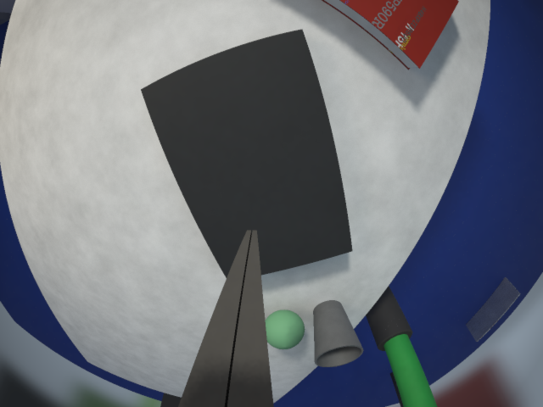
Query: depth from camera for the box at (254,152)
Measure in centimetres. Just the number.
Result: 21.4
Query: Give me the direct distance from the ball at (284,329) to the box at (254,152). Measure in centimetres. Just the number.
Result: 24.8
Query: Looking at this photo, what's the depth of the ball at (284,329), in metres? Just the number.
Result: 0.294
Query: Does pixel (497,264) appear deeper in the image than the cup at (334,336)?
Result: yes
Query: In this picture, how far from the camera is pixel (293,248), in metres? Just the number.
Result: 0.263
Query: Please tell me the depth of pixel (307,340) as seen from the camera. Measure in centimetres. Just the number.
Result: 39.6
